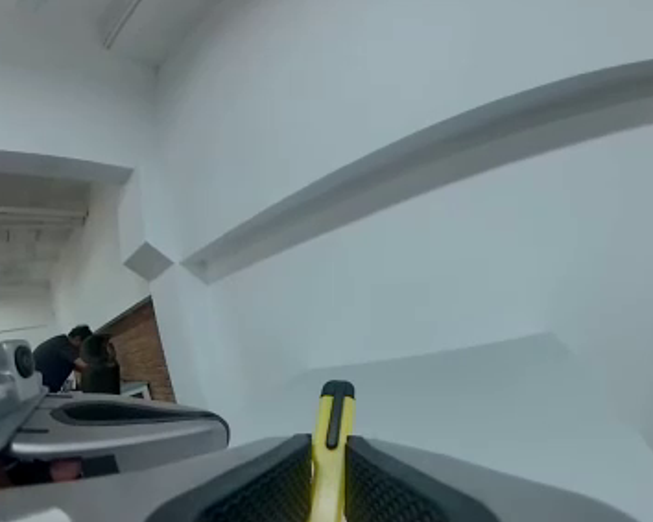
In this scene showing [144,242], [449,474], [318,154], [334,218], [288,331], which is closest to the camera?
[449,474]

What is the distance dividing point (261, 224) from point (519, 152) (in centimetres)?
110.4

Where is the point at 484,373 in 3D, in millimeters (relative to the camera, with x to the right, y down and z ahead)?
(402, 278, 606)

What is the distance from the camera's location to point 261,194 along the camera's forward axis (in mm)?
1195

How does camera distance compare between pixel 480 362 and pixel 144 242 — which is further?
pixel 144 242

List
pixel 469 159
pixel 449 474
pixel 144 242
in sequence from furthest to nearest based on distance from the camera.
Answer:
pixel 144 242 → pixel 469 159 → pixel 449 474

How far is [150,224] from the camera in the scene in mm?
1464

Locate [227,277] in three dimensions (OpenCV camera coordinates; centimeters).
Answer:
(-56.0, 8.6, 153.7)

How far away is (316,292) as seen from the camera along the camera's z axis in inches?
47.86

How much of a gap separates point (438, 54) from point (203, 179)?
3.975ft

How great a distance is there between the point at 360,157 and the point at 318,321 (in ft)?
2.291

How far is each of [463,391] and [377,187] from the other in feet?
2.622

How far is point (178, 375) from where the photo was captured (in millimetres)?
1532

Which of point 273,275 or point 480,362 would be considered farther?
point 273,275

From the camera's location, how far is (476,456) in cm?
31.6

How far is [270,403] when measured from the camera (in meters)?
0.865

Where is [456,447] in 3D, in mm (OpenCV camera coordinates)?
(210, 295, 358)

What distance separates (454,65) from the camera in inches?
30.67

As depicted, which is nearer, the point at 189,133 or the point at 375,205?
the point at 375,205

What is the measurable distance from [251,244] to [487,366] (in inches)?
47.07

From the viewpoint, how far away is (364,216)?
3.624 ft

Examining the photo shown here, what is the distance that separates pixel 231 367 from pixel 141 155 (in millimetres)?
1478

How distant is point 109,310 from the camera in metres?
2.387
